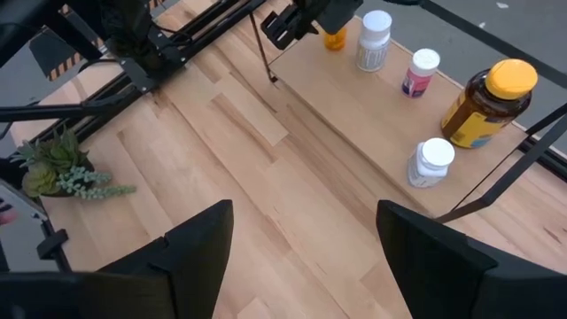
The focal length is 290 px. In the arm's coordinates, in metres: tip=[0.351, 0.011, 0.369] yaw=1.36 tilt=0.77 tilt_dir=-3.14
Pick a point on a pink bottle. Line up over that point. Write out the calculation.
Pink bottle: at (418, 71)
Where the gripper would land: (336, 264)
Error right in the picture ≈ 0.142 m
Error up in the picture ≈ 0.265 m
Picture right, in the arm's axes = (cos(yaw), sin(yaw)) = (cos(1.36), sin(1.36)) = (0.209, 0.978)
Picture up, in the arm's axes = (-sin(yaw), cos(yaw)) = (-0.978, 0.209)
Move = error right × picture right + error up × picture up = 0.142 × (0.209, 0.978) + 0.265 × (-0.978, 0.209) = (-0.229, 0.194) m
New position = tip + move = (0.351, 0.011) + (-0.229, 0.194) = (0.122, 0.205) m
Distance to move = √((-0.229)² + 0.194²) = 0.300 m
Lined up before moving (within 0.02 m)? 0.300 ≥ 0.02, so no
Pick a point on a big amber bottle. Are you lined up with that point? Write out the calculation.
Big amber bottle: at (487, 102)
Where the gripper would land: (336, 264)
Error right in the picture ≈ 0.197 m
Error up in the picture ≈ 0.176 m
Picture right, in the arm's axes = (cos(yaw), sin(yaw)) = (cos(1.36), sin(1.36)) = (0.209, 0.978)
Picture up, in the arm's axes = (-sin(yaw), cos(yaw)) = (-0.978, 0.209)
Move = error right × picture right + error up × picture up = 0.197 × (0.209, 0.978) + 0.176 × (-0.978, 0.209) = (-0.131, 0.229) m
New position = tip + move = (0.351, 0.011) + (-0.131, 0.229) = (0.220, 0.240) m
Distance to move = √((-0.131)² + 0.229²) = 0.264 m
Lined up (within 0.02 m)? 0.264 ≥ 0.02, so no
